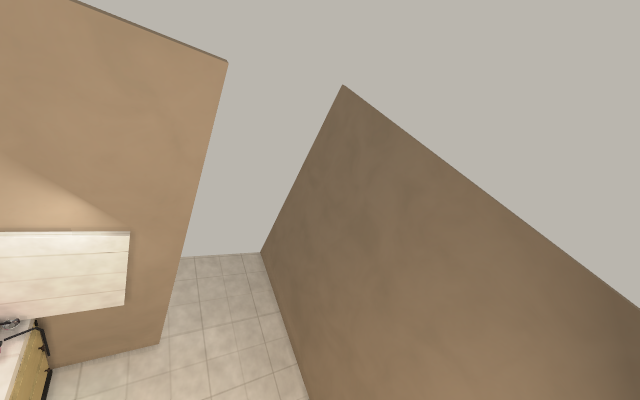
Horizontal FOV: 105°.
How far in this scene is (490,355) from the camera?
4.524ft

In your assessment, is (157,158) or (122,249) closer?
(157,158)

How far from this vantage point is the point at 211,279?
3194 millimetres

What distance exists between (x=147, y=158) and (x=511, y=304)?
79.94 inches

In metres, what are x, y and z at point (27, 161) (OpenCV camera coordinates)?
(-1.220, -0.161, 1.030)

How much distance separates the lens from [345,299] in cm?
231.7

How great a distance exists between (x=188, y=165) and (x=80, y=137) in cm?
42.8

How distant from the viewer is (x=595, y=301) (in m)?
1.085

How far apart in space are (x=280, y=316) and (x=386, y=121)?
2691mm

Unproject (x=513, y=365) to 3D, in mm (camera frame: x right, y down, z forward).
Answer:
(1015, 868, 1295)

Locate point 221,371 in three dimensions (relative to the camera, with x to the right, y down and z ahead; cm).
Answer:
(-99.3, 172.9, 249.0)

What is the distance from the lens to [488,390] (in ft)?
4.512

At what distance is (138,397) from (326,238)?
6.918ft

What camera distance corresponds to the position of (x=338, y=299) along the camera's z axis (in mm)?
2393

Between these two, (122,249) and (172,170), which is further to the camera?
(122,249)

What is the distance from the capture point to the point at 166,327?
2569 millimetres

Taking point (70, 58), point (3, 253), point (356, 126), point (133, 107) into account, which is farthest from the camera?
point (356, 126)

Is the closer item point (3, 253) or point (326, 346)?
point (3, 253)

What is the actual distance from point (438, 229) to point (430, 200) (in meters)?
0.205

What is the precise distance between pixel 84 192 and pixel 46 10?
2.481 ft

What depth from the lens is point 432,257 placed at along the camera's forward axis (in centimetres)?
168.1

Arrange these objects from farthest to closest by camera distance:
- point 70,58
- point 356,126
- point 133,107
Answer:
point 356,126, point 133,107, point 70,58

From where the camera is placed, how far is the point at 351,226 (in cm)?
232.0
